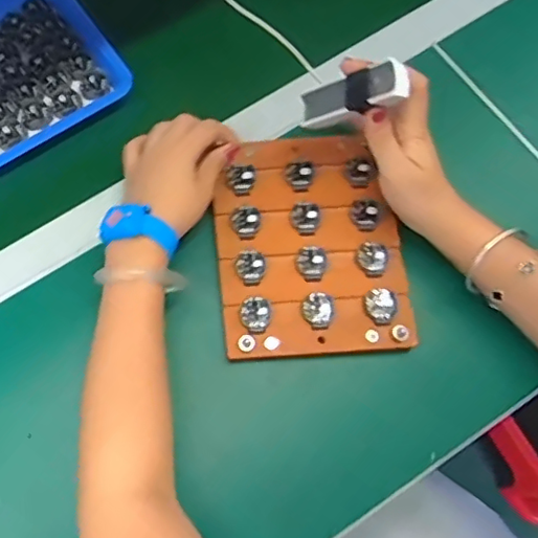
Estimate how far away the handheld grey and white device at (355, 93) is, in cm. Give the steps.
Endpoints: (300, 123), (410, 80)
Real span ≈ 8.5 cm
Apparent span = √((410 - 300)² + (123 - 80)²) = 118 px
Focal length ≈ 600 px
Distance = focal length · real span / apparent span = 600 · 8.5 / 118 = 43.2 cm
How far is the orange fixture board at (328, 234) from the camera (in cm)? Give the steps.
Endpoints: (315, 137), (315, 355)
Real span ≈ 17.9 cm
Apparent span = 355 - 137 = 218 px
Distance = focal length · real span / apparent span = 600 · 17.9 / 218 = 49.3 cm
